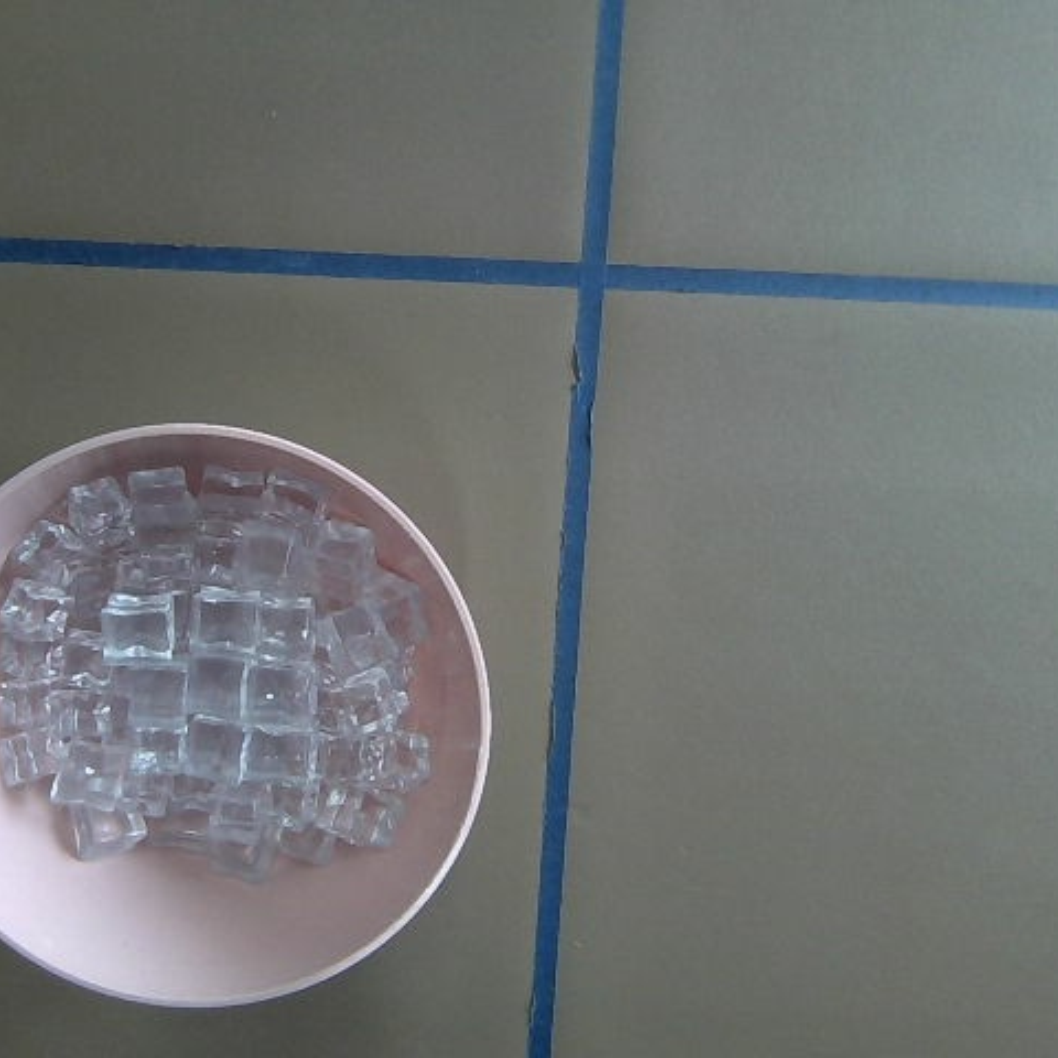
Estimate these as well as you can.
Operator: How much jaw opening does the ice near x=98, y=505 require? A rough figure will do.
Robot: around 2 centimetres
